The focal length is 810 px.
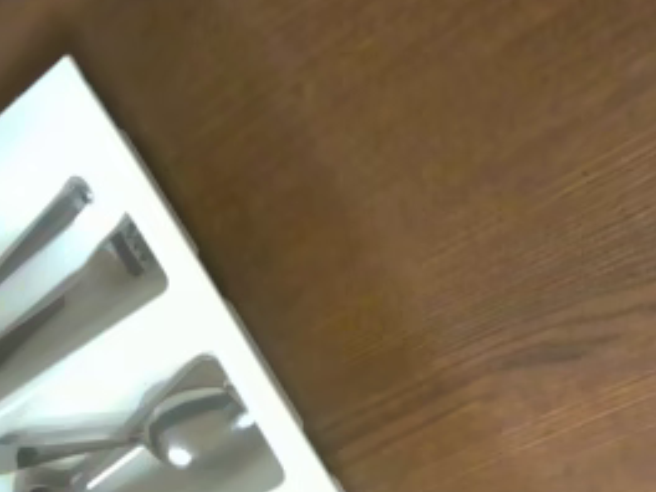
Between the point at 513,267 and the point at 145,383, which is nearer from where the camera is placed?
the point at 513,267

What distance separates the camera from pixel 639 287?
1.126 ft

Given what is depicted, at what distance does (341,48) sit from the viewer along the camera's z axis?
0.366 m

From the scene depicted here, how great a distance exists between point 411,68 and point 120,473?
0.892ft

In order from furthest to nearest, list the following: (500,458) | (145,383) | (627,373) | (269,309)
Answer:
(145,383) > (269,309) > (500,458) > (627,373)

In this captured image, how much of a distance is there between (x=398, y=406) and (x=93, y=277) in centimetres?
17.5

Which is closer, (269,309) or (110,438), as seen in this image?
(269,309)

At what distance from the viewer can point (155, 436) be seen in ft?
1.426

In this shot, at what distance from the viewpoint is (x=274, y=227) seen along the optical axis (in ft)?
1.310

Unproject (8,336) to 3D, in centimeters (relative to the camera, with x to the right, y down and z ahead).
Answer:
(-18.2, 5.1, 46.7)

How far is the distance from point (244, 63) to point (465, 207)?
127mm

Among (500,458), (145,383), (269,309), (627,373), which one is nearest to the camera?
(627,373)

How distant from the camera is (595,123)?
0.334m

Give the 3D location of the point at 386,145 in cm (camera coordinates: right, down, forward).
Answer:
(2.7, -4.7, 36.9)

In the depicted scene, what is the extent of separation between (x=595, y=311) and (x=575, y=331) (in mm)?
13

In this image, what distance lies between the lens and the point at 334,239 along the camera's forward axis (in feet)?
1.277

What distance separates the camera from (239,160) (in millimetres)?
398

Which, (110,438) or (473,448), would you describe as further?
(110,438)

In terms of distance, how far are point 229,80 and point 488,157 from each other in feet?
0.430

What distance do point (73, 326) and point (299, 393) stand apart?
129 millimetres

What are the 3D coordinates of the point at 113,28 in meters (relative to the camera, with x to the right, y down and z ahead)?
(-0.110, -0.112, 0.408)

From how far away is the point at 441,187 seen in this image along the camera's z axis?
0.365 m

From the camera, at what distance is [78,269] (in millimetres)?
439
